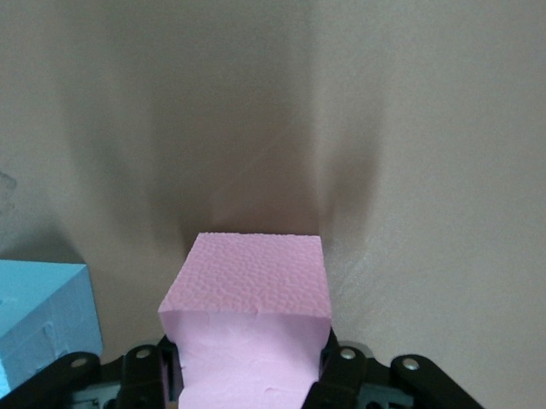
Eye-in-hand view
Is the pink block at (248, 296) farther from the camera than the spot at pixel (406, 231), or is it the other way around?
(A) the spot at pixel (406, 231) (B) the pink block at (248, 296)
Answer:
(A)
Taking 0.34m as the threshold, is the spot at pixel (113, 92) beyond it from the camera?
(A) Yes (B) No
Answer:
(B)
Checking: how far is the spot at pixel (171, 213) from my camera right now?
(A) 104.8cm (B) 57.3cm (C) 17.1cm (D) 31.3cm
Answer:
(C)
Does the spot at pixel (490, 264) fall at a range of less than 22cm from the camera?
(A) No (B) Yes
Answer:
(B)
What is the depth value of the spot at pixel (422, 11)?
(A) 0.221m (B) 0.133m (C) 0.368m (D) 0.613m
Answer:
(B)
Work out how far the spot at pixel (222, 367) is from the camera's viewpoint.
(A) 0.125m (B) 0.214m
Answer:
(A)
